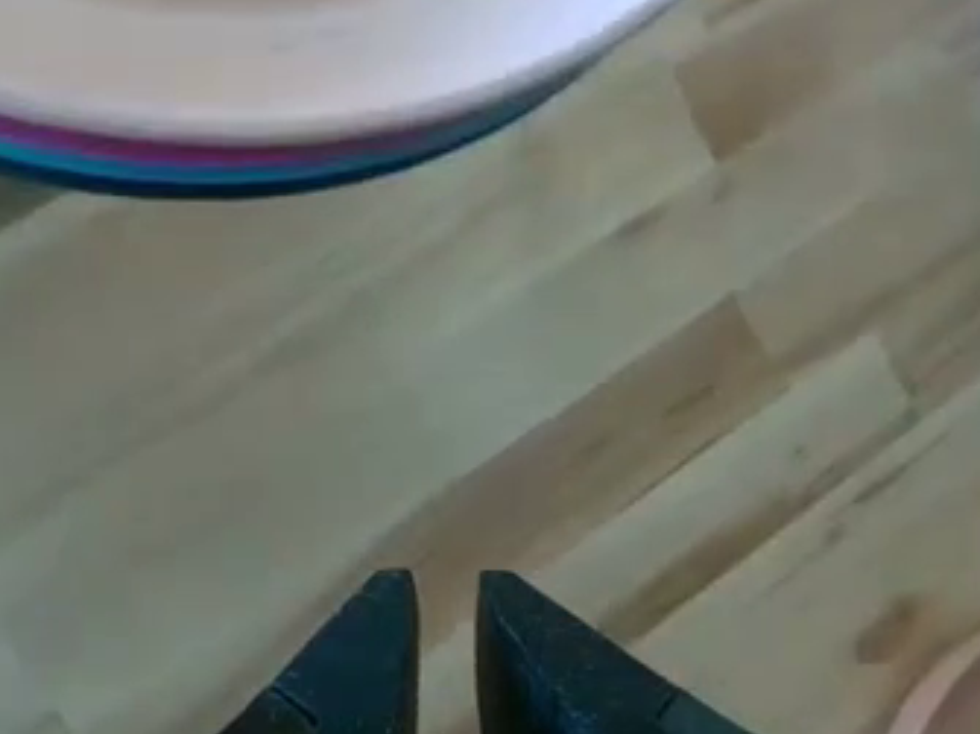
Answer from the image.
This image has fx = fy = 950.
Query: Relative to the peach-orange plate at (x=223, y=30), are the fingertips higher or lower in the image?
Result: lower
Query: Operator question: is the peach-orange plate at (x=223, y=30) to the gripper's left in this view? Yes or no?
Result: yes
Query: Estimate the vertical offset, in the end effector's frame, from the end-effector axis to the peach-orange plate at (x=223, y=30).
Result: up 6.4cm
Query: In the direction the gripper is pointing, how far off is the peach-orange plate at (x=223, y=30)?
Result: 3.0cm
